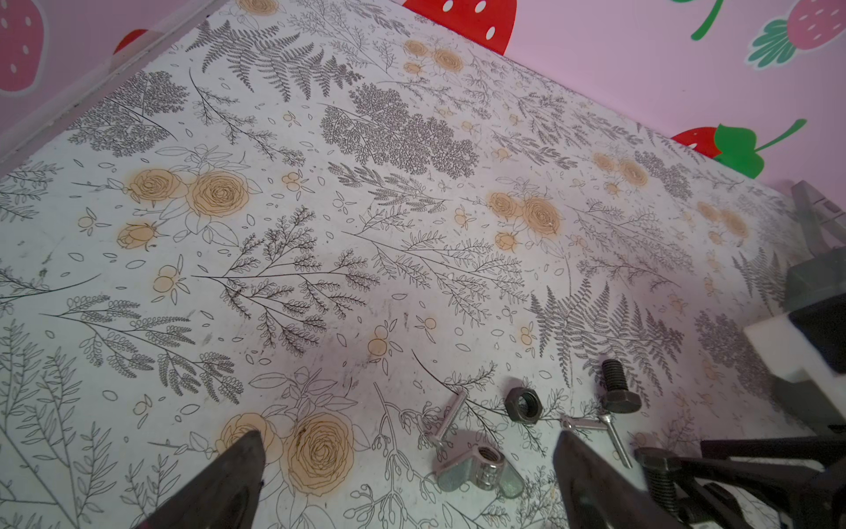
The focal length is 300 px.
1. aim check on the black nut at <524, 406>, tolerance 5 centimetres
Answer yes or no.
No.
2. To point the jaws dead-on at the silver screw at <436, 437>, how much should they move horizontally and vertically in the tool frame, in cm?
Go 1.4 centimetres to the right and 7.7 centimetres down.
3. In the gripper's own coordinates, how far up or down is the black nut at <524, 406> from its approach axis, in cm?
The gripper's vertical error to the black nut at <524, 406>, expressed in its own frame, is 8.1 centimetres down.
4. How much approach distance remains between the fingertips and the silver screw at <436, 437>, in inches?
2.2 inches.
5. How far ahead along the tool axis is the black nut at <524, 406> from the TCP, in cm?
8.2 centimetres or so.
